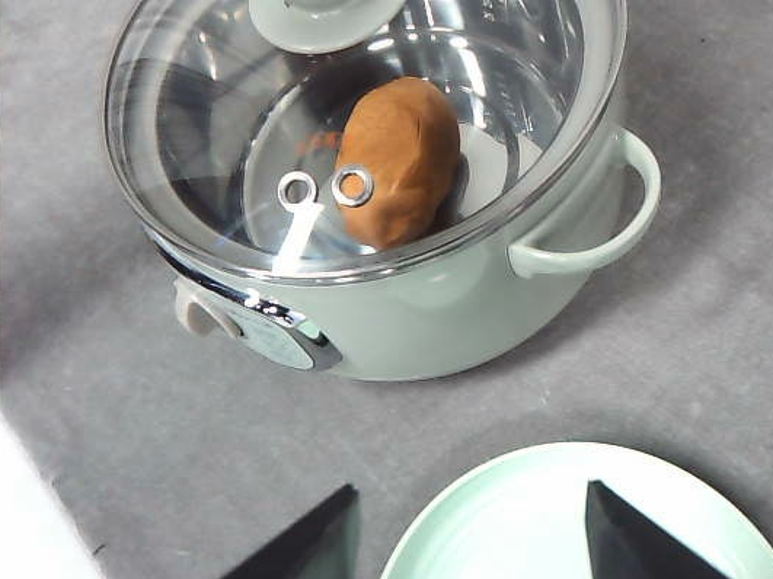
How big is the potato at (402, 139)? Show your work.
Real size ≈ 8.7 cm
Endpoints: (371, 244), (421, 80)
Size in the image = √((421 − 371)² + (244 − 80)²) = 171 px
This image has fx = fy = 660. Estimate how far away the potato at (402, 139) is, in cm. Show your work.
Distance = focal length × real size ÷ size in the image = 660 × 8.7 ÷ 171 = 33.6 cm
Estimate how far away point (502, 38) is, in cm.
37.1
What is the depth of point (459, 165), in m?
0.393
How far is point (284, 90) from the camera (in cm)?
40.2
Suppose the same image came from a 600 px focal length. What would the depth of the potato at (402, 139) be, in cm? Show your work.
Distance = focal length × real size ÷ size in the image = 600 × 8.7 ÷ 171 = 30.5 cm
